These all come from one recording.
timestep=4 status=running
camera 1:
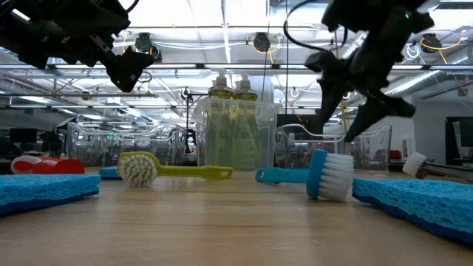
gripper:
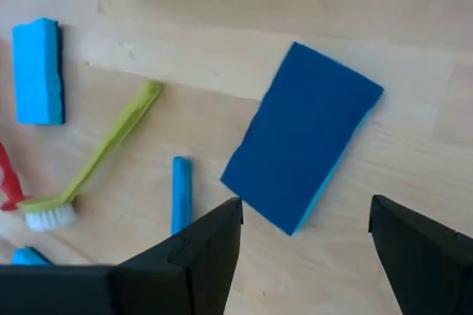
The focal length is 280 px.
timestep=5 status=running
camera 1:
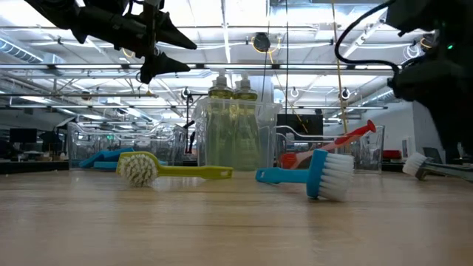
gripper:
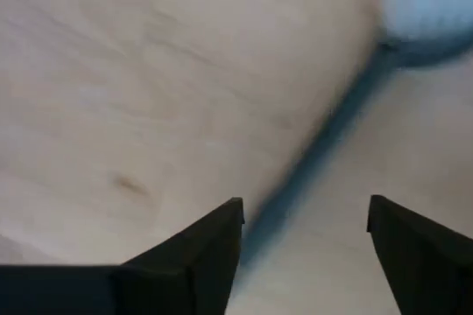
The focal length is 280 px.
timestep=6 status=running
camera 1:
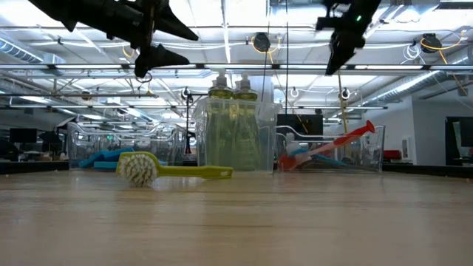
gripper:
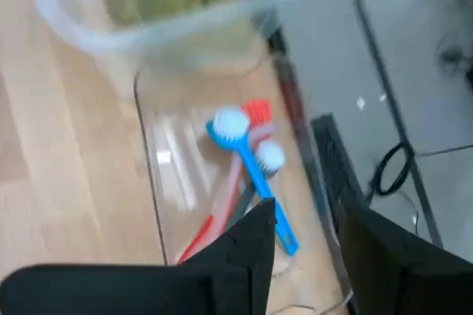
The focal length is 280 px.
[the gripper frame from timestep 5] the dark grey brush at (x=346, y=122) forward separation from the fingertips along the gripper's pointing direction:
2 in.
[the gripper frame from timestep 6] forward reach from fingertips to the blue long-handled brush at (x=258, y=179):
8 in.
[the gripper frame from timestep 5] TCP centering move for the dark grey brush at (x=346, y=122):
Right 1 in, up 1 in.
